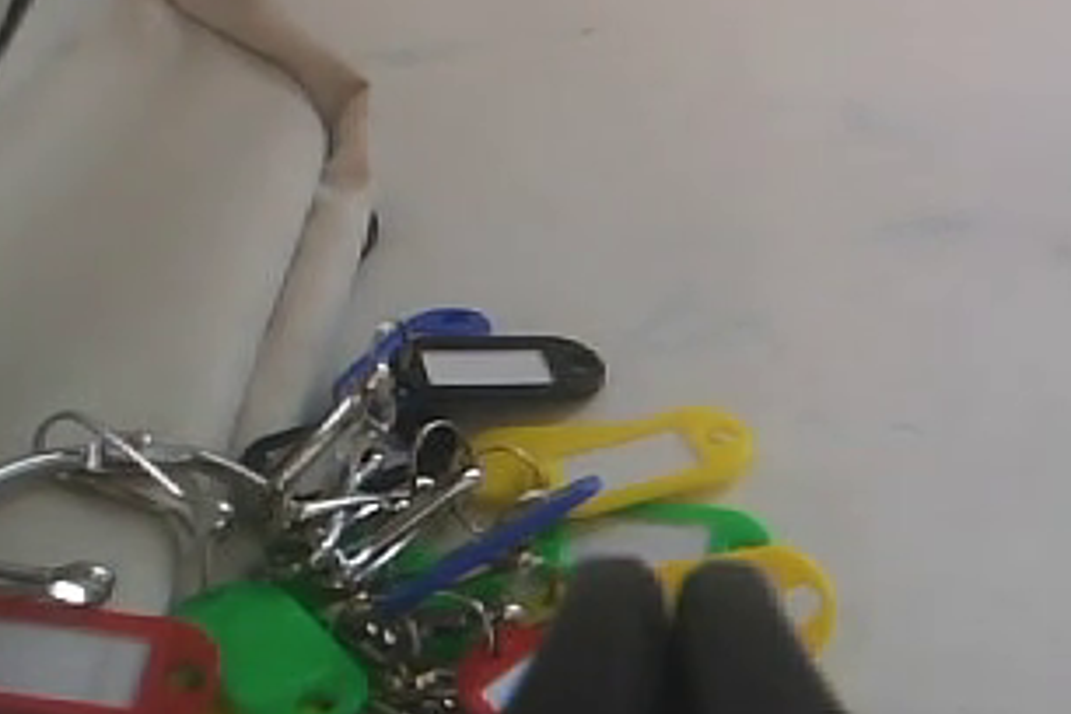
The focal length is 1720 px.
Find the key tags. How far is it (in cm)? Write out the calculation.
Location: (274, 670)
Endpoints: (220, 689), (327, 629)
Span in pixels = sqrt((327 - 220)^2 + (689 - 629)^2) = 123 px
True span ≈ 2.0 cm
Depth = focal length * true span / span in pixels = 1720 * 2.0 / 123 = 28.0 cm
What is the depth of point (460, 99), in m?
0.480
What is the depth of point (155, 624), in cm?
29.6
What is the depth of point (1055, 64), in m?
0.479
